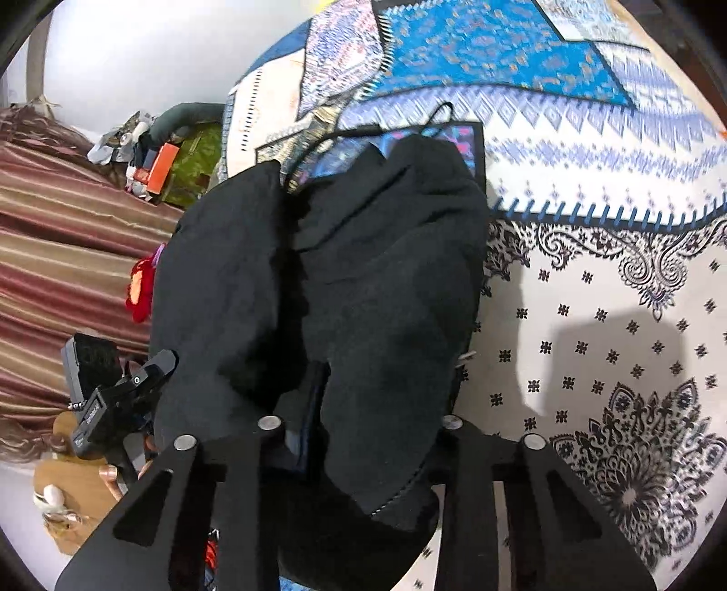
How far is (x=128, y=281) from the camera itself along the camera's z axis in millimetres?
1285

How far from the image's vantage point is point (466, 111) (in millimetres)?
153

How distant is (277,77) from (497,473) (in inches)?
23.21

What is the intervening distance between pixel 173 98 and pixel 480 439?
188.5 centimetres

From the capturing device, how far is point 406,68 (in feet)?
0.788

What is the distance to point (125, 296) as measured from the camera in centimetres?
127.1

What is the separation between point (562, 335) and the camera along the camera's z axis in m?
0.108

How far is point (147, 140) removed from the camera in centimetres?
97.0

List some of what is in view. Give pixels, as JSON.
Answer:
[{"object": "printed spread", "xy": [614, 318]}, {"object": "garment", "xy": [364, 282]}, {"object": "thin black cable", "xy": [364, 132]}]

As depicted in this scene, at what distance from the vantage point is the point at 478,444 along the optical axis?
0.068m

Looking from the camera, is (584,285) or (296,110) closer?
(584,285)

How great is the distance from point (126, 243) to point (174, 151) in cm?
66.3

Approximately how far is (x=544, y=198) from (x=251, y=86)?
0.553m

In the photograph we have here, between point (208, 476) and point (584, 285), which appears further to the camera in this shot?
point (584, 285)

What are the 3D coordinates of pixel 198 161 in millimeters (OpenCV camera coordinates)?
(-855, -763, 1208)

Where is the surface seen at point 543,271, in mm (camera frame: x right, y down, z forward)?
(95, -16, 119)

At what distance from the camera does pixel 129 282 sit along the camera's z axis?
128.6cm

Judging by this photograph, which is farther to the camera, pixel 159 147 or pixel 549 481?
pixel 159 147
